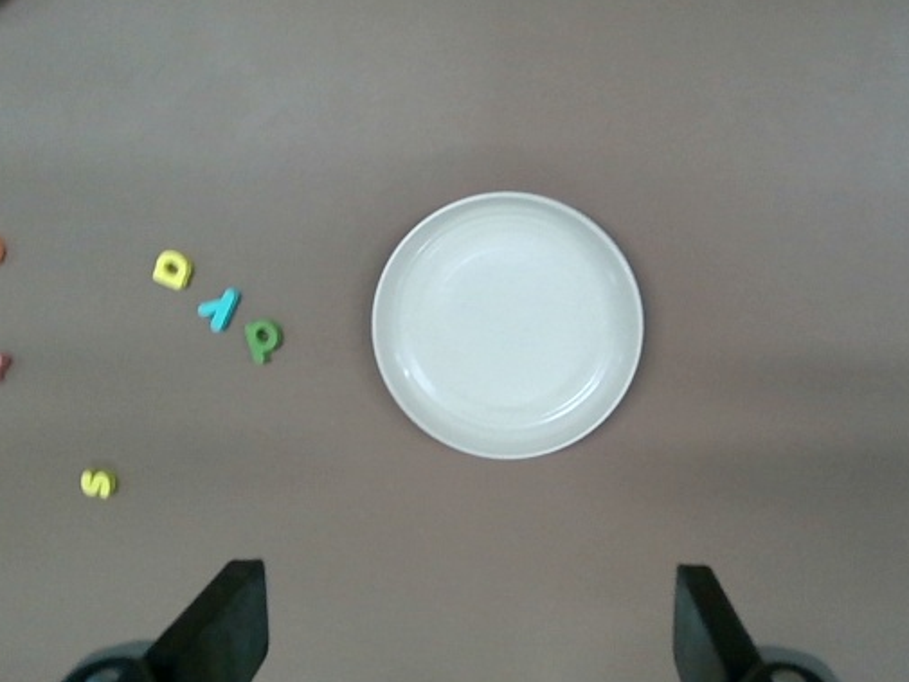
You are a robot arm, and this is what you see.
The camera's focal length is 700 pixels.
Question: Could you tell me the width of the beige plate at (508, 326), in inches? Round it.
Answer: Around 8 inches across.

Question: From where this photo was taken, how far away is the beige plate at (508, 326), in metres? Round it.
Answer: It's about 0.53 metres away.

